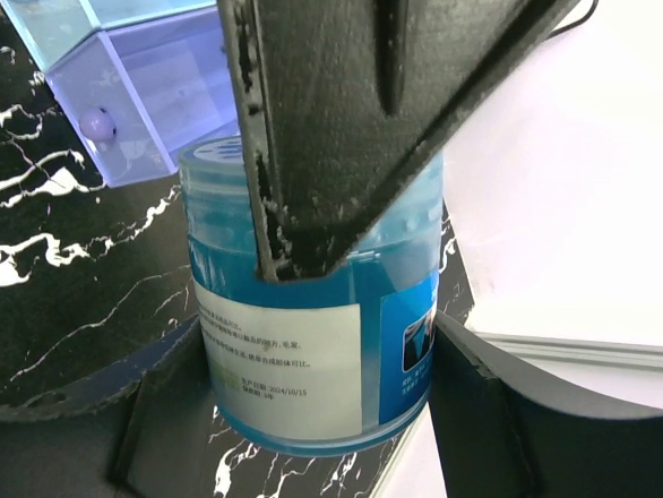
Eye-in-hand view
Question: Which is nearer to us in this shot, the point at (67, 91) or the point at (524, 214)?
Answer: point at (67, 91)

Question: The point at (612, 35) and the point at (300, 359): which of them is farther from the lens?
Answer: point at (612, 35)

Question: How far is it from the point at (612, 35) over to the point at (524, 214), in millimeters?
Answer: 225

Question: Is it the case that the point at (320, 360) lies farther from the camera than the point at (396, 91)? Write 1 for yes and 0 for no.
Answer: 1

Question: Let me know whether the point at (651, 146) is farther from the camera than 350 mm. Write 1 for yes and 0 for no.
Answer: 1

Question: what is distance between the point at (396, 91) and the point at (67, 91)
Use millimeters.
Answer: 259

